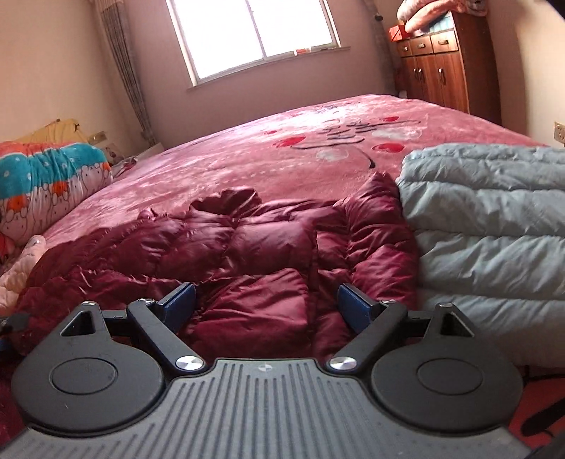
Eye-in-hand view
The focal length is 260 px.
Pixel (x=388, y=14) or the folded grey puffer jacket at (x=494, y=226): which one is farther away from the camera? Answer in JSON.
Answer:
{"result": "pixel (x=388, y=14)"}
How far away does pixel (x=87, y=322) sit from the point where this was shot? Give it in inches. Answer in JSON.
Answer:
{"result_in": 2.8}
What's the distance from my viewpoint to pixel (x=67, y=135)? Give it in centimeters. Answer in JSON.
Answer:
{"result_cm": 128.7}
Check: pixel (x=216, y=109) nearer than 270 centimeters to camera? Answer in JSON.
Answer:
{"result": true}
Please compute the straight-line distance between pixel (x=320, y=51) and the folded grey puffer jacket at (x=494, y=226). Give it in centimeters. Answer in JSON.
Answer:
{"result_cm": 224.1}
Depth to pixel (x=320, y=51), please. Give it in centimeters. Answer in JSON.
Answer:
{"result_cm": 181.8}
